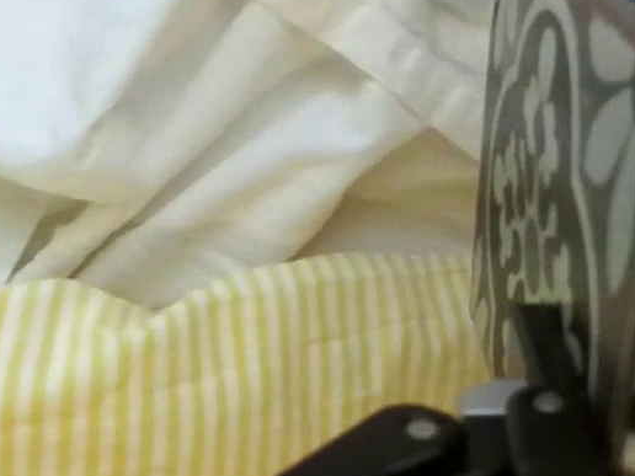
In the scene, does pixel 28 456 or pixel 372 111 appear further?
pixel 372 111

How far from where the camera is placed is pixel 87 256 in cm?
30.7

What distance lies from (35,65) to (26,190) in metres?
0.042

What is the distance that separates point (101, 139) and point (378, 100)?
3.62 inches

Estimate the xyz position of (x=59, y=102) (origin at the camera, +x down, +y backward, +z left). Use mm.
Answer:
(-40, -276, 75)

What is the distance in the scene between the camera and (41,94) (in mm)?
278

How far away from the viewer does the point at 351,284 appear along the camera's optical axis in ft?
1.019

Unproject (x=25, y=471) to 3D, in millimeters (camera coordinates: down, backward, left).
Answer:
(69, -275, 85)

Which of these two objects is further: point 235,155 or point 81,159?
point 235,155

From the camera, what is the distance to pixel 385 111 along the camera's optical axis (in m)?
0.308

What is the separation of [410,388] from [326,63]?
11.7 centimetres

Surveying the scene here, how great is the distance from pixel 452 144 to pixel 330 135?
45 mm

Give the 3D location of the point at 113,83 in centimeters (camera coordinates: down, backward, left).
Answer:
(-4.6, -27.4, 5.9)

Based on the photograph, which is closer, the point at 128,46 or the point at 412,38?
the point at 128,46

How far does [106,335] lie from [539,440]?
0.622ft

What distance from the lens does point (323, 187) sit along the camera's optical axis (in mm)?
311

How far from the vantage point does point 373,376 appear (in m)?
0.312

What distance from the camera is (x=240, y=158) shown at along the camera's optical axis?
0.307 m

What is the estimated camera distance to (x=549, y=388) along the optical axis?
130 millimetres

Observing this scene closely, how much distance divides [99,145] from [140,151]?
1.6cm

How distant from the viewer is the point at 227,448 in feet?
0.962
